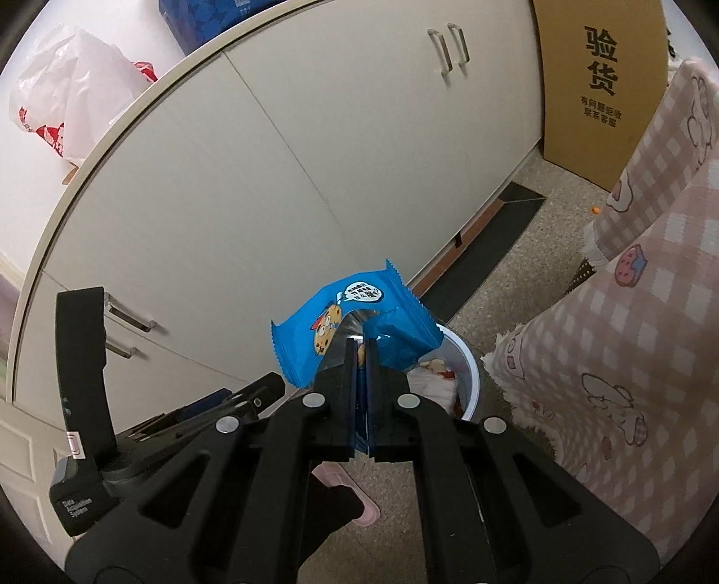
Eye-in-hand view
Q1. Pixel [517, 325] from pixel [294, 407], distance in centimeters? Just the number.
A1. 73.1

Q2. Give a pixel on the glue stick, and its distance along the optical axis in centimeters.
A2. no glue stick in view

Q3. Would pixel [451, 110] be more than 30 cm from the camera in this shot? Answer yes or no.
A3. yes

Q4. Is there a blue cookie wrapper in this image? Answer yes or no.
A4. yes

